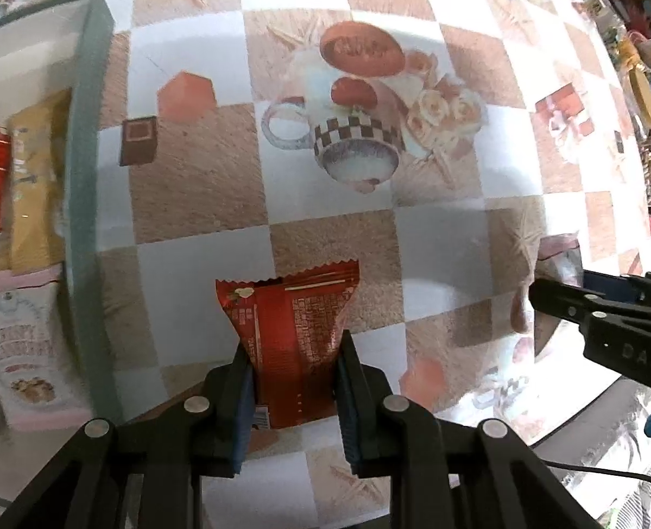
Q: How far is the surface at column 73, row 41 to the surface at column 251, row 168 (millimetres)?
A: 140 millimetres
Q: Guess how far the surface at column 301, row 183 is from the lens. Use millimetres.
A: 161 millimetres
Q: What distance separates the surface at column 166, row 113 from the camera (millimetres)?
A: 141 millimetres
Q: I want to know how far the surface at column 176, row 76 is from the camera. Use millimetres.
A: 140 millimetres
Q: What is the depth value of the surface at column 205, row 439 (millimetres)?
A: 69 millimetres
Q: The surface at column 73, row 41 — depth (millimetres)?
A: 118 millimetres
